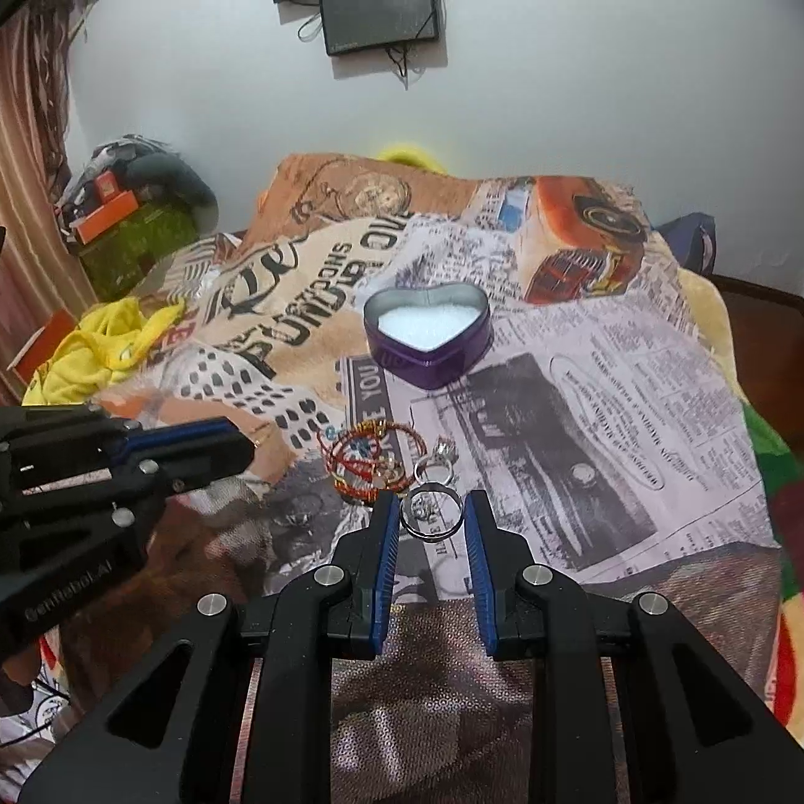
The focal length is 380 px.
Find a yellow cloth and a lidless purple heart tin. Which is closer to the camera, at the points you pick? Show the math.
Yellow cloth: pixel (113, 339), depth ≈ 49.6 cm
Lidless purple heart tin: pixel (439, 367), depth ≈ 26.3 cm
Comparison: 26.3 < 49.6
Answer: lidless purple heart tin
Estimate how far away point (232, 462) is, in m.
0.139
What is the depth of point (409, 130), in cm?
113.9
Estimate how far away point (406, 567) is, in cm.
16.7
